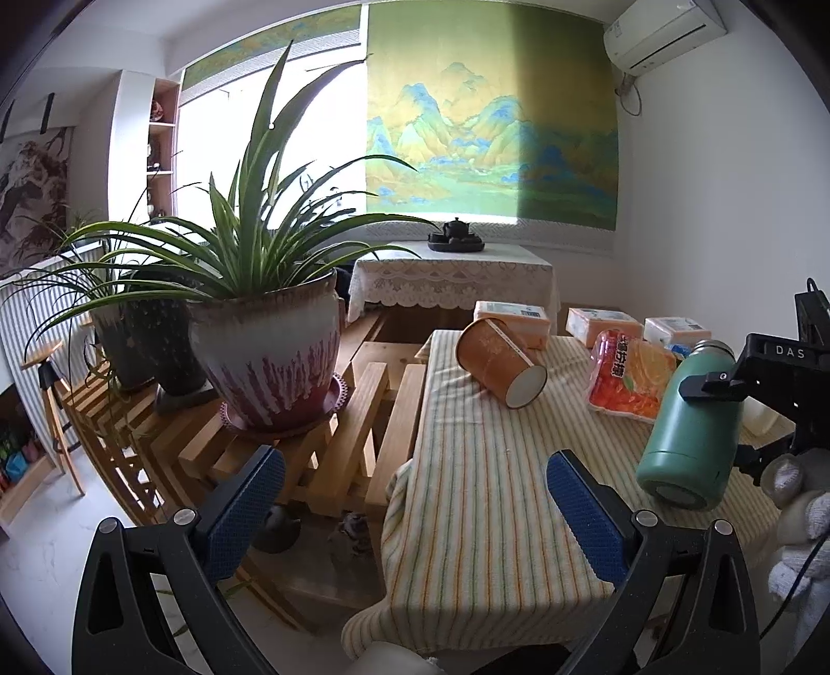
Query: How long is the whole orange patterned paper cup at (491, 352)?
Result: roughly 103 mm
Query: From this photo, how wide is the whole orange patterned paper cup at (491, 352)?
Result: roughly 60 mm
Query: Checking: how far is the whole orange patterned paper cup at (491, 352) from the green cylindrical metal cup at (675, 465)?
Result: roughly 204 mm
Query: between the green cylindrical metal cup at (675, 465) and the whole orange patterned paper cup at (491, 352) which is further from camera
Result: the whole orange patterned paper cup
